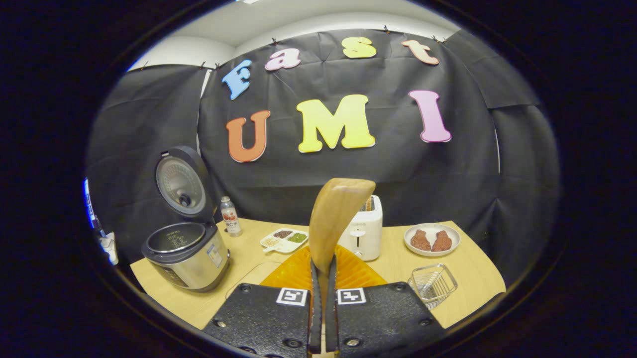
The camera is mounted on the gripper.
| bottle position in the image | (230,216) |
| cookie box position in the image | not in frame |
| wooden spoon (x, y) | (334,219) |
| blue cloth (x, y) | not in the image |
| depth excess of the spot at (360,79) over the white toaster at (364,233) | 25.5 centimetres |
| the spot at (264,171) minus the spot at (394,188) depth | 13.7 centimetres |
